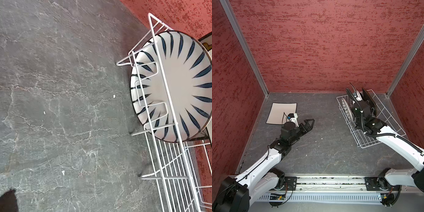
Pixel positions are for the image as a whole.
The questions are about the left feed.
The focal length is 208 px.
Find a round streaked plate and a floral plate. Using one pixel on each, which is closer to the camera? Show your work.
Round streaked plate: at (178, 85), depth ≈ 39.3 cm
Floral plate: at (211, 40), depth ≈ 47.0 cm
Comparison: 39.3 < 47.0
Closer: round streaked plate
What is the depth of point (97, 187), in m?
0.324
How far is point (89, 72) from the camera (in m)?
0.386
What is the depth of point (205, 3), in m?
0.643
